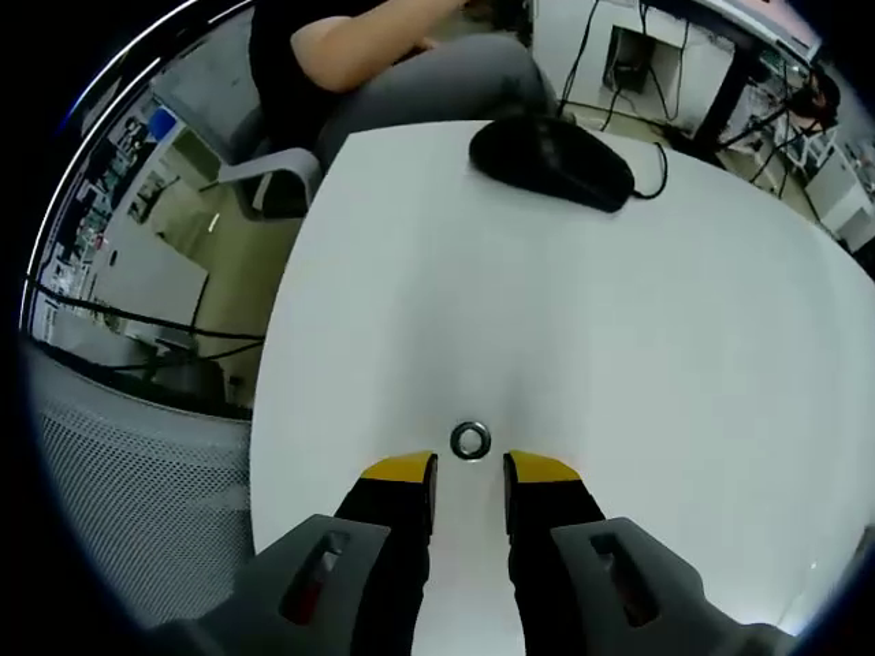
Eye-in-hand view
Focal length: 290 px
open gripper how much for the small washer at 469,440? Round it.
Maybe 2 centimetres.

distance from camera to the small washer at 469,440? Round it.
The small washer at 469,440 sits about 13 centimetres away.

